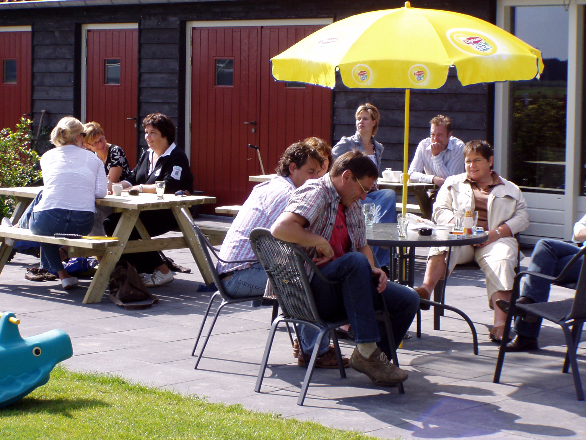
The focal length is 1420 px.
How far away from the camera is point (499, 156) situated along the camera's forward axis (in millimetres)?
15138

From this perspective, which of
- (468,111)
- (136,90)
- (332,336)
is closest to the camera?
(332,336)

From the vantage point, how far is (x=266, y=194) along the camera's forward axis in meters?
8.43

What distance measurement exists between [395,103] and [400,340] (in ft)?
29.4

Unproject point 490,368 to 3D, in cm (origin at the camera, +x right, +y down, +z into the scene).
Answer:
(108, 82, 783)

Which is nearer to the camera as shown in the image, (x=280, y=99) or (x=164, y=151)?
(x=164, y=151)

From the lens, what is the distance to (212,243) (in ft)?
40.5

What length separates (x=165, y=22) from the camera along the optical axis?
756 inches

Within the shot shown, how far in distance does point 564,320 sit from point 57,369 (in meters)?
2.55

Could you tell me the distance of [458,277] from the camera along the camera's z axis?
12768mm

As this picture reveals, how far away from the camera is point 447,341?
8.90 m

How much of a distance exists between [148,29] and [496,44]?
38.5 ft

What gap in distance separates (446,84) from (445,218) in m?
6.17

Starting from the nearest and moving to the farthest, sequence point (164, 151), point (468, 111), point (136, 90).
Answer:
1. point (164, 151)
2. point (468, 111)
3. point (136, 90)

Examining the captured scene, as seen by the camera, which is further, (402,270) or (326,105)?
(326,105)

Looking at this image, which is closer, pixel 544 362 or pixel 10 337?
pixel 10 337

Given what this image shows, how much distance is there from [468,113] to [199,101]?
16.4 feet

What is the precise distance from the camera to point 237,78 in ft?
60.9

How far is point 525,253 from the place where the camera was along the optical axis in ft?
48.6

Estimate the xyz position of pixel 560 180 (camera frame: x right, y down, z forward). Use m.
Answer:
(2.80, -0.41, 14.91)

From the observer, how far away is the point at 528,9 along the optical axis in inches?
584

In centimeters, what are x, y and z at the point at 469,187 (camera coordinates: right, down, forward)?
(120, -22, 968)

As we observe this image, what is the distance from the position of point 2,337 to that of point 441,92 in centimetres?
995
